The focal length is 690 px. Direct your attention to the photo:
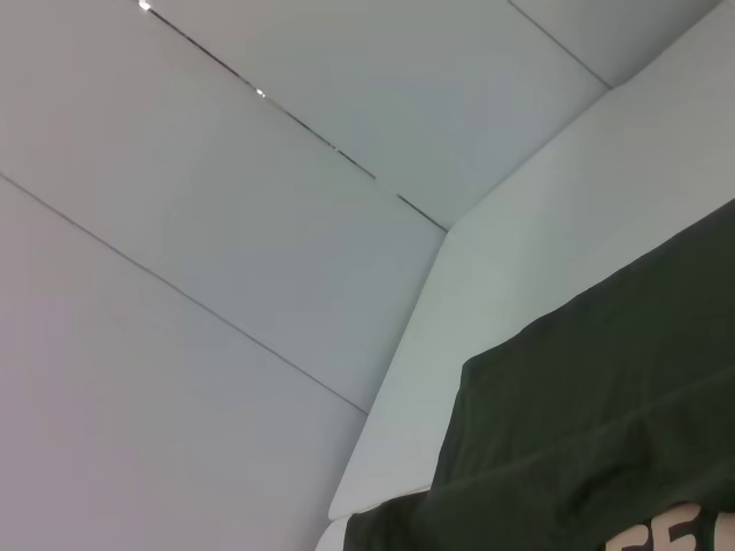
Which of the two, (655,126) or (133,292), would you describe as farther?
(133,292)

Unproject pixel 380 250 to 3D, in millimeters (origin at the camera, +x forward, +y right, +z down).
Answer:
(1179, 10, -45)

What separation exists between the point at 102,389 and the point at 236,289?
0.764ft

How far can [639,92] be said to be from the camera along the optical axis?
88.1 cm

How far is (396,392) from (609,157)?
0.426 meters

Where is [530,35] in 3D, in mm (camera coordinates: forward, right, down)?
(945, 210, -327)

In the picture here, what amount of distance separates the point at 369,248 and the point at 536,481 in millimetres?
661

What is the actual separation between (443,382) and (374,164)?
1.561 feet

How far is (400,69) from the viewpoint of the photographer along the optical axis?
3.415 ft

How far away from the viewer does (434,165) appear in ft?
3.808

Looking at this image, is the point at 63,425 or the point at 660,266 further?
the point at 63,425

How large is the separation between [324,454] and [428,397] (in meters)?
0.218

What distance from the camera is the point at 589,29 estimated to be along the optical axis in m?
0.917

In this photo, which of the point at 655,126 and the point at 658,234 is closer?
the point at 658,234

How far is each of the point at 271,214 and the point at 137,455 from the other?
412mm

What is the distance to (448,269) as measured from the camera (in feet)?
3.705

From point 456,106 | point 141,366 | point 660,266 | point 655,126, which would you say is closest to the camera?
point 660,266

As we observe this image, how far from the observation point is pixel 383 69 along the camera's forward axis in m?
1.049

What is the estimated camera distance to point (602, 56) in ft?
3.080

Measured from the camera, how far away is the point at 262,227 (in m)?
1.079

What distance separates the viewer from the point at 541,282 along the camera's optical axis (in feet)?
2.570

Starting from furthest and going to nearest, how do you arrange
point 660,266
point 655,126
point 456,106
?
1. point 456,106
2. point 655,126
3. point 660,266

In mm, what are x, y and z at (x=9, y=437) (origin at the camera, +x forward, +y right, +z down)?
(809, -420, 185)
